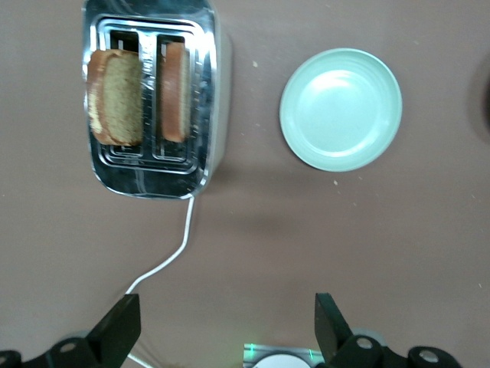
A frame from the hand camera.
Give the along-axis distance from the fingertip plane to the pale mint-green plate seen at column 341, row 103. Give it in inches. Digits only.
13.9

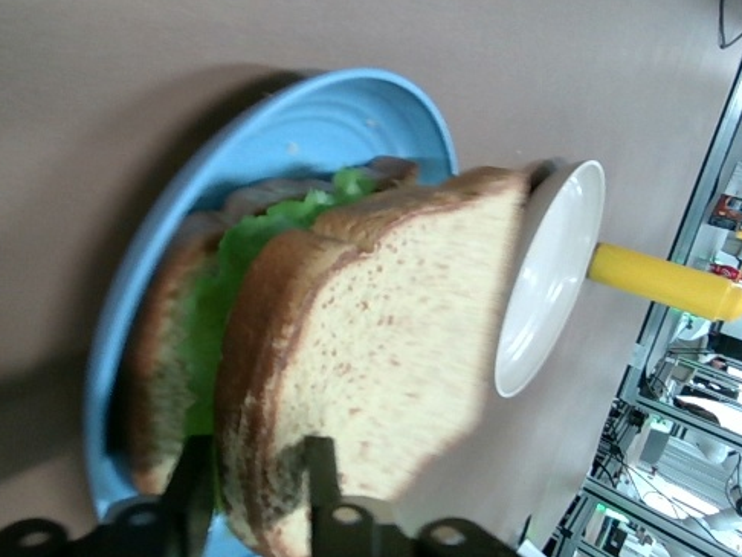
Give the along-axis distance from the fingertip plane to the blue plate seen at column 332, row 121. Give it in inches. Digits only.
2.6

